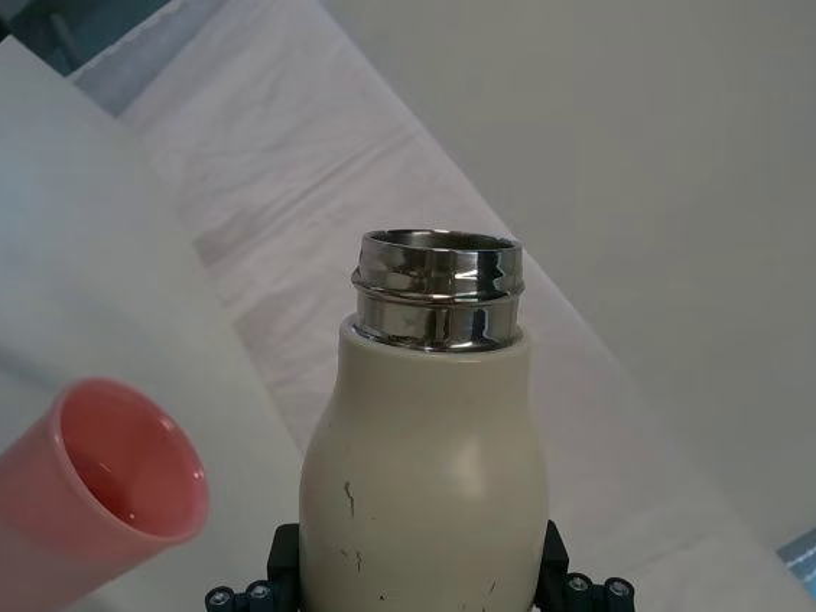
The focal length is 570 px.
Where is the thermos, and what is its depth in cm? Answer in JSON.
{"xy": [425, 490], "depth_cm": 13.3}
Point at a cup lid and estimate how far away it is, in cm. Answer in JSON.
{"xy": [71, 507], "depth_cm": 16.5}
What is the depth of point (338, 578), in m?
0.143
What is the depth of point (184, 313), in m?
0.524
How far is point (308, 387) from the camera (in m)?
0.640
